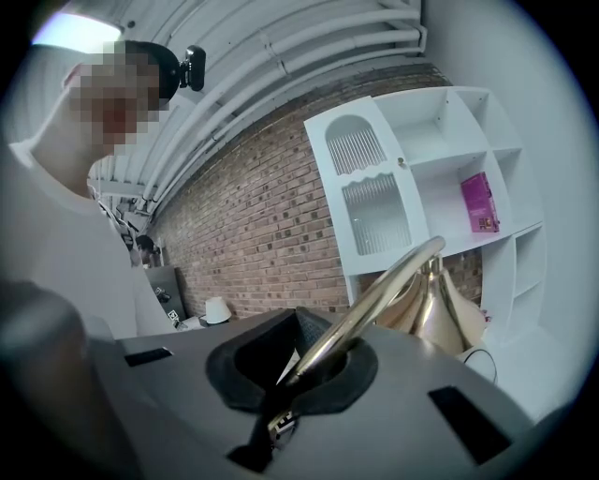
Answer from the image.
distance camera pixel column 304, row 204 approximately 870 mm
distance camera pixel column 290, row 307 approximately 928 mm
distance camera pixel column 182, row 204 approximately 1586 mm
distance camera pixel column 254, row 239 approximately 1043 mm
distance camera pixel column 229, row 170 approximately 1159 mm
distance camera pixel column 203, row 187 approximately 1342 mm
